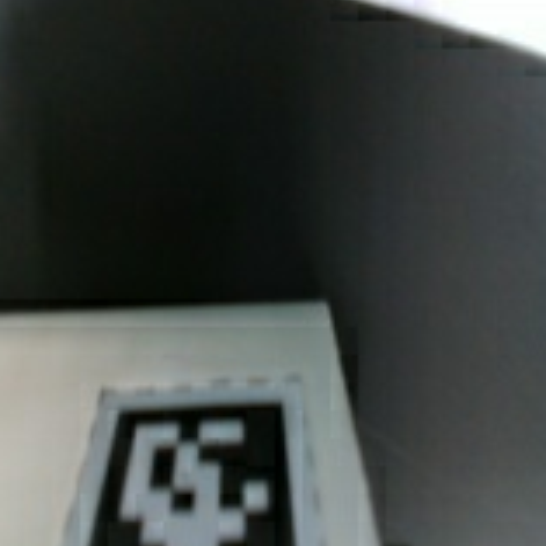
- Camera-to-spot at (262, 259) range (cm)?
- 8.8 centimetres
- From the spot at (262, 259), how far is the spot at (464, 544) (cm)?
- 4.8 centimetres
- Give the depth of the spot at (401, 401) relative to the camera. I need it in cm.
- 9.4 centimetres
- Need depth of the spot at (113, 245) from the camera. I need it in cm.
- 8.7 centimetres
- what depth is the spot at (464, 544) at
I need it in cm.
- 10.0 centimetres
- Compute the depth of the spot at (512, 499) in camera coordinates. I need it in cm.
- 9.9 centimetres
